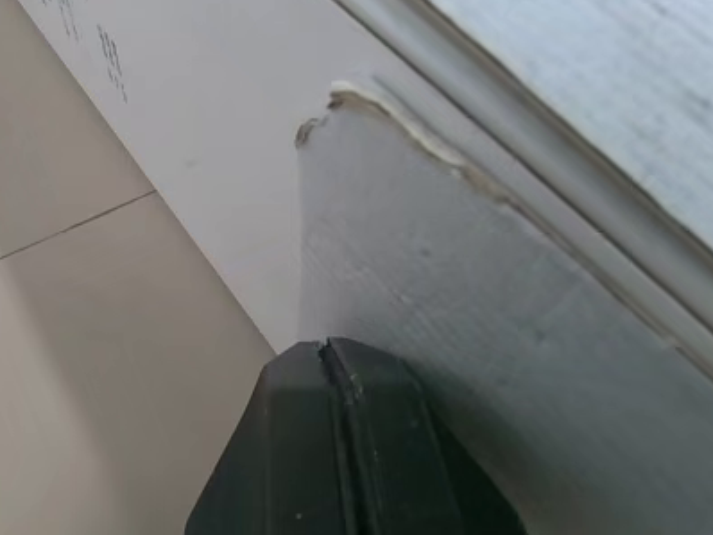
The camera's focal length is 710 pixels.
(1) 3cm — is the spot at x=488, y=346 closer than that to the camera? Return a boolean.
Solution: false
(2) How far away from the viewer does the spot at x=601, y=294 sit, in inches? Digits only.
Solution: 2.6
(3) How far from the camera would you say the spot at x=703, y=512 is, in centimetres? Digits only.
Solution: 6.3
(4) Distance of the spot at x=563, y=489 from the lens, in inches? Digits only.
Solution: 2.8
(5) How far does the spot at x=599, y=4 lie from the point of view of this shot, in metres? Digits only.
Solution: 0.069
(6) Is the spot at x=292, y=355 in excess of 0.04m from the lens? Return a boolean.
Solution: true
